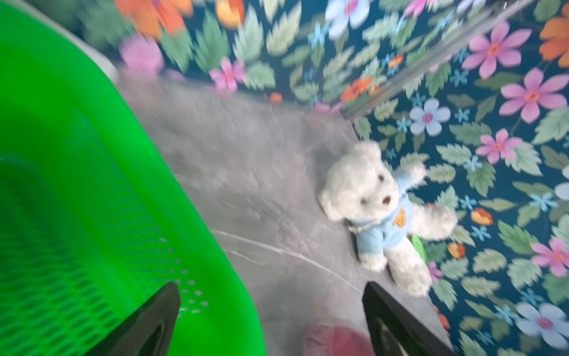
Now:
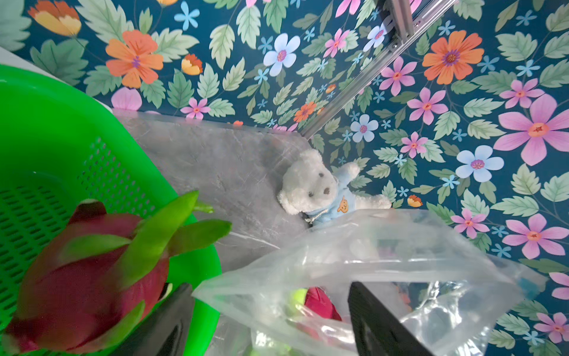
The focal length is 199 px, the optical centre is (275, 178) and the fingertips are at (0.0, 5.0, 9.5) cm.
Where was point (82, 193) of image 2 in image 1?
[66, 191]
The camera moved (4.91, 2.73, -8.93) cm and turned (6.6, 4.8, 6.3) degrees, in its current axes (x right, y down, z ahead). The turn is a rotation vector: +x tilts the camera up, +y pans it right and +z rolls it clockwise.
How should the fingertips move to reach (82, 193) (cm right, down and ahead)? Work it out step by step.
In image 1: (66, 191)
Lens distortion: small
Corrected for the turn = (66, 191) rotated by (-6.6, -4.8, -6.3) degrees = (26, 244)
Disparity in x = 26 - 82 = -56 px
Pixels from centre = 26 - 275 = -249 px
Depth = (focal length * move right - pixels from centre * move ahead) / disparity = (199 * 4.91 - (-249) * (-8.93)) / (-56) = (977.09 - 2223.57) / (-56) = -1246.48 / (-56) = 22.3 cm
Right of the camera ≈ -21.6 cm
Down from the camera ≈ 1.5 cm
Offset = (right, down, depth) - fingertips = (-21.6, 1.5, 22.3) - (0.0, 5.0, 9.5) = (-21.6, -3.5, 12.8) cm
Between the fingers? no
